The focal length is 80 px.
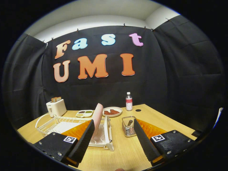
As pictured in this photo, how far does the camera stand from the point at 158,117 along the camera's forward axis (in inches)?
17.05

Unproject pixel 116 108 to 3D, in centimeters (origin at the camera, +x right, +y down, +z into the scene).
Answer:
(2.3, 26.1, 72.8)

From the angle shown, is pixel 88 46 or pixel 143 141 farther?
pixel 88 46

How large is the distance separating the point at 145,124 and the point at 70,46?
1197 millimetres

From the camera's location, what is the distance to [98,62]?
2.743 ft

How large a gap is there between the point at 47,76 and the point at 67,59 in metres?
0.409

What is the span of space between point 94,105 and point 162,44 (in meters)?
1.280

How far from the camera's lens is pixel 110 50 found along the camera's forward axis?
2.788 ft

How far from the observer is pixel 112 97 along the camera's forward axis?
83.8cm

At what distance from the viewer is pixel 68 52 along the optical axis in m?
0.826

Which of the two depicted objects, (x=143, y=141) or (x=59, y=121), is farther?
(x=59, y=121)

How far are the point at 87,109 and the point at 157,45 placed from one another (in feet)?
4.398

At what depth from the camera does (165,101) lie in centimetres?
80.1

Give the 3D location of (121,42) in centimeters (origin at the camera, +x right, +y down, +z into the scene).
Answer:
(9.6, -65.1, 86.1)

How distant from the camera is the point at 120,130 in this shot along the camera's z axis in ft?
1.196

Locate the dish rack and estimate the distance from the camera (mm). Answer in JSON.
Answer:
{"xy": [53, 124], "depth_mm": 365}

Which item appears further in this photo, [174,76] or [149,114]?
[174,76]

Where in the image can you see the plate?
(97, 115)

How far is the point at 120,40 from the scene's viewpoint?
861 millimetres
